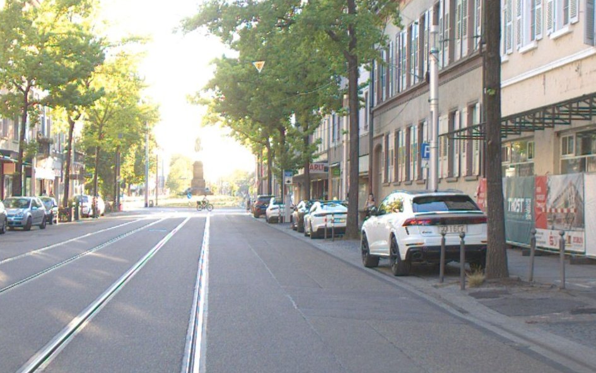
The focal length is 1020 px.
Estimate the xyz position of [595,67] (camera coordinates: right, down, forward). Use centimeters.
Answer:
(719, -274, 2519)

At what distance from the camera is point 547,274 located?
20339 millimetres

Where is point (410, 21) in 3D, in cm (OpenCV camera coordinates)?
(527, -741, 4828)

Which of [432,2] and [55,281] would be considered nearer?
[55,281]

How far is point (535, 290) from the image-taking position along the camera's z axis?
55.6ft

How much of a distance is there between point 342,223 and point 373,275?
18.0 metres

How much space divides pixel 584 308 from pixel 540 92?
15.3m

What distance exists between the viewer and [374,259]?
2401 cm

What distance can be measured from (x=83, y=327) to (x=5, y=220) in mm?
31781

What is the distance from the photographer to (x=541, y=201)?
87.6 ft

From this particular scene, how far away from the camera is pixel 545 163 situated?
2863 centimetres

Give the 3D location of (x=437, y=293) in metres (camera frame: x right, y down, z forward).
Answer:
(2.32, 1.69, 17.14)

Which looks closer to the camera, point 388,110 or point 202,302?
point 202,302

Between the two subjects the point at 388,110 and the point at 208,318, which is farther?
the point at 388,110

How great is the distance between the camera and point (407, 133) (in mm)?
48686

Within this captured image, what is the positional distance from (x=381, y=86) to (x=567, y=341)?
44.3 metres

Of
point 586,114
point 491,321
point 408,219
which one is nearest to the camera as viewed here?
point 491,321

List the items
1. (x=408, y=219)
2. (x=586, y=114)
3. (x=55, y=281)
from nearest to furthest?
1. (x=55, y=281)
2. (x=408, y=219)
3. (x=586, y=114)

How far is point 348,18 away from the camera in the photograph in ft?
117

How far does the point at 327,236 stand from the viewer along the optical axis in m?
38.0

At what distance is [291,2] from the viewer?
3700 cm

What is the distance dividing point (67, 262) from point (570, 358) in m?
14.8

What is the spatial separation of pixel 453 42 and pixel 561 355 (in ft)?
99.4
